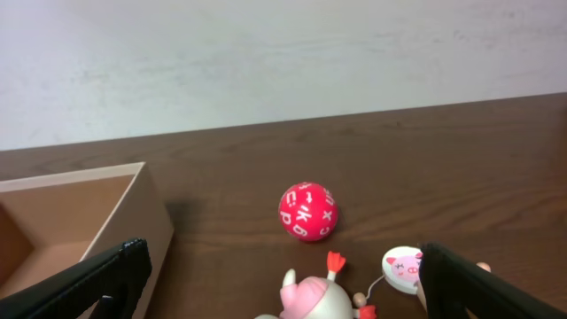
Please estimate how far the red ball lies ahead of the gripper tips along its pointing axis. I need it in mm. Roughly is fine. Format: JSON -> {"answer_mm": 167}
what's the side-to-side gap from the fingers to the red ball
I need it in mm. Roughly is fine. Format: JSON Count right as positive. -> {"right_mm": 25}
